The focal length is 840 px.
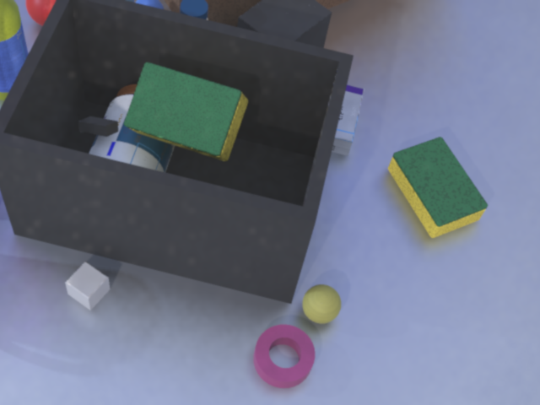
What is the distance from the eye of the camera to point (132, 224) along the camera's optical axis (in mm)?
804

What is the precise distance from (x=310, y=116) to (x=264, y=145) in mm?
83

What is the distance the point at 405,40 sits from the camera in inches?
42.64

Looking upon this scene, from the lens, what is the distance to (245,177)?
94.3cm

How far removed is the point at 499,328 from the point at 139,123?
0.429 metres

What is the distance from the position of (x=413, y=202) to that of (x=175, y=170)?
271 millimetres

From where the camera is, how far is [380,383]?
83.5 centimetres

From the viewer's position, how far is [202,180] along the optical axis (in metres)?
0.935

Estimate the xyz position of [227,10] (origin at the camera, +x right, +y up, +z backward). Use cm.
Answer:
(-5.0, 22.7, -98.7)

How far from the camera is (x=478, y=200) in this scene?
925 mm

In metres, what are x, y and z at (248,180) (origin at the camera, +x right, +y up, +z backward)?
(-0.024, 0.025, -0.942)

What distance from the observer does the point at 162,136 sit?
0.818m

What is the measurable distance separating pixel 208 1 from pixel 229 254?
317mm

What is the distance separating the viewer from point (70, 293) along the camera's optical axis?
84.2 cm

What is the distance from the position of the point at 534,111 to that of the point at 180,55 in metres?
0.458

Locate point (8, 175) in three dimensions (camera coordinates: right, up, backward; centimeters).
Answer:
(-24.4, 2.5, -77.9)

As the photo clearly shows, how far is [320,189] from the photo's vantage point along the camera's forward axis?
0.745 m

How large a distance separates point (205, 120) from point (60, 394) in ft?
0.973
